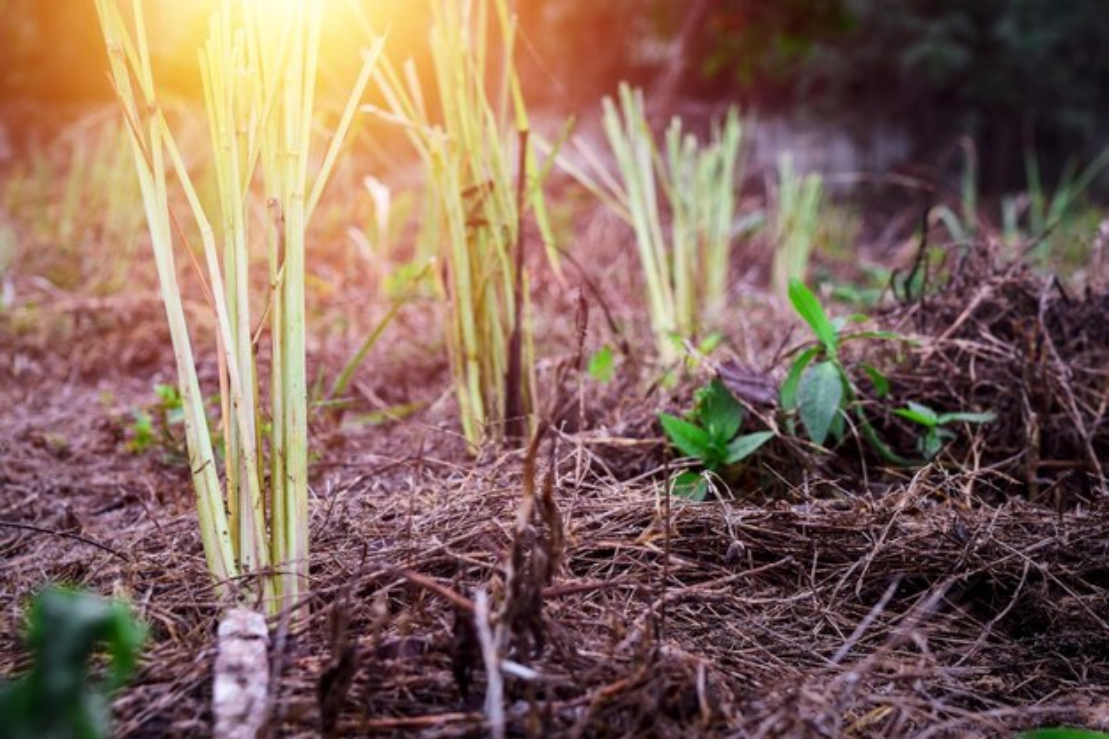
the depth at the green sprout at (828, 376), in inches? 50.6 in
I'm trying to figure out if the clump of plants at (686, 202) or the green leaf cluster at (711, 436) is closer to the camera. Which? the green leaf cluster
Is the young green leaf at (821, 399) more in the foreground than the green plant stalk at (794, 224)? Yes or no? yes
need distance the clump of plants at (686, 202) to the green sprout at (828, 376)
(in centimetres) 100.1 cm
